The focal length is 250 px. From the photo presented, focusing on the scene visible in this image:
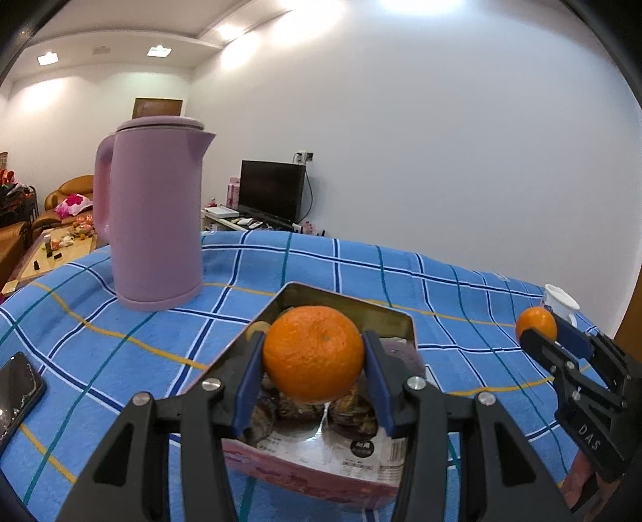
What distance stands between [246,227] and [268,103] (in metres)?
1.246

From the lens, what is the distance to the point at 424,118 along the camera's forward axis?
1.138 m

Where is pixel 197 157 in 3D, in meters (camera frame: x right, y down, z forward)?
(-0.135, -0.135, 0.237)

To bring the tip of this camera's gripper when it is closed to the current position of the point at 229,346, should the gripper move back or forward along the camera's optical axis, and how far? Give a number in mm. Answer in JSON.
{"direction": "forward", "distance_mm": 37}

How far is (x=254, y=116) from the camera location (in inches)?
79.36

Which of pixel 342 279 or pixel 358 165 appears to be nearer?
pixel 342 279

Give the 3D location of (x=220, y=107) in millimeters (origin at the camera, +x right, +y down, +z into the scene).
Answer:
(-1172, -2082, 2357)

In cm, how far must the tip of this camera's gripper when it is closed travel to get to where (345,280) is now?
23.5

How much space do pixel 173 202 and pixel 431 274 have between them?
1.337 feet

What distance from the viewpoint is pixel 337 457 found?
139 mm

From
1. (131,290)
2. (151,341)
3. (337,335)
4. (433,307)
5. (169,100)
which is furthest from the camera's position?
(169,100)

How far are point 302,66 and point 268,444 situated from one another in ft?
7.778

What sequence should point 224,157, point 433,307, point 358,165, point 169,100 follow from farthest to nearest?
point 169,100, point 224,157, point 358,165, point 433,307

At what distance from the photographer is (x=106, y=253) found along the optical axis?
29.9cm

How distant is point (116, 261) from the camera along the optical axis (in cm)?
22.7

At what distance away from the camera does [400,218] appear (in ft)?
4.609

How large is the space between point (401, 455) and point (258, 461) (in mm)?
110

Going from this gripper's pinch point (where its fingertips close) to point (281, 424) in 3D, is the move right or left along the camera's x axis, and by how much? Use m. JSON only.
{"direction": "left", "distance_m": 0.024}

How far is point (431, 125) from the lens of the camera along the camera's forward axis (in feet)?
3.694

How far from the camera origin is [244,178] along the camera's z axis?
2037 millimetres

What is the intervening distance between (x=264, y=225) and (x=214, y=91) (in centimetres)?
234.3

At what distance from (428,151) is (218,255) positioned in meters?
1.344

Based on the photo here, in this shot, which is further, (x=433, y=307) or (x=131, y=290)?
(x=433, y=307)

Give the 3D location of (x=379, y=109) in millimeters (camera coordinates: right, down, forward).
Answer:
(423, -1080, 1293)

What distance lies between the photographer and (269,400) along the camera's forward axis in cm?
14.7

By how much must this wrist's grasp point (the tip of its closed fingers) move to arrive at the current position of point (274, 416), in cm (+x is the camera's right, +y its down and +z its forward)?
(-2.8, 6.5, 1.9)

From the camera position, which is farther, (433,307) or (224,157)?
(224,157)
